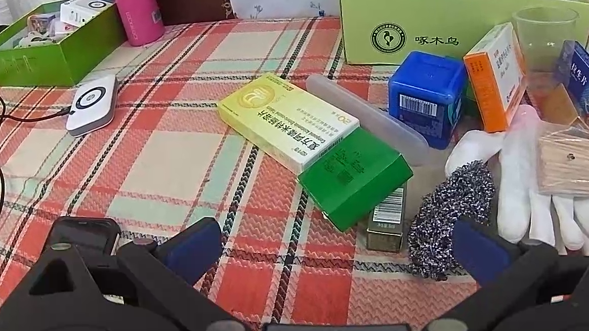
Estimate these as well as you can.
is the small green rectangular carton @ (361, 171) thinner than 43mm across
no

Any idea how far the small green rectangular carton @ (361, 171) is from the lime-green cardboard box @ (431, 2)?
The distance of the small green rectangular carton @ (361, 171) from the lime-green cardboard box @ (431, 2) is about 204mm.

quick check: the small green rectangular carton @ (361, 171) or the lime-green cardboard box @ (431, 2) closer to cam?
Out of the small green rectangular carton @ (361, 171) and the lime-green cardboard box @ (431, 2), closest to the camera is the small green rectangular carton.

